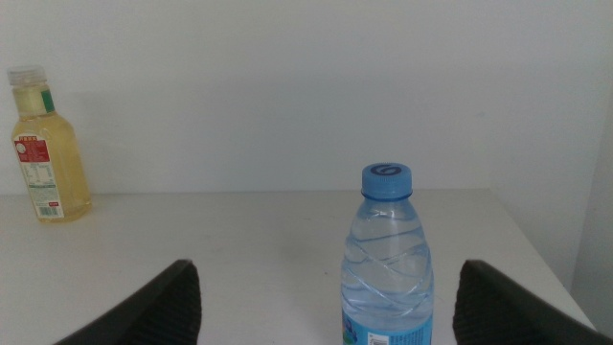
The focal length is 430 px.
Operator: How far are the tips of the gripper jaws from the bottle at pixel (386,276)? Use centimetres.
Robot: 16.8 centimetres.
